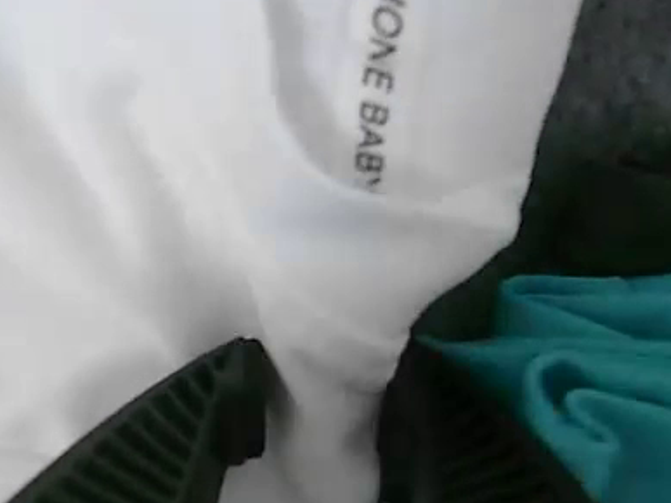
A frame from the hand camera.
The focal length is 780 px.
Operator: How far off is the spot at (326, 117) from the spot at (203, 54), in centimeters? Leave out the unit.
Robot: 2.1
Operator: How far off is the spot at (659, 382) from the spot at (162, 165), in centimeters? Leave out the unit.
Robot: 7.9
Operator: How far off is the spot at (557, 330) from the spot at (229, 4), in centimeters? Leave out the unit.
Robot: 7.1
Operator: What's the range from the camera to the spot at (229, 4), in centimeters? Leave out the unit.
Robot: 11.8
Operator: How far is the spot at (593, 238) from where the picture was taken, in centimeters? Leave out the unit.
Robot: 13.7
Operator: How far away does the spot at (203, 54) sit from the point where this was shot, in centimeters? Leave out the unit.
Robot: 12.0
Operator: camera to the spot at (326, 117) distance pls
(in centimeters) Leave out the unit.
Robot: 12.1
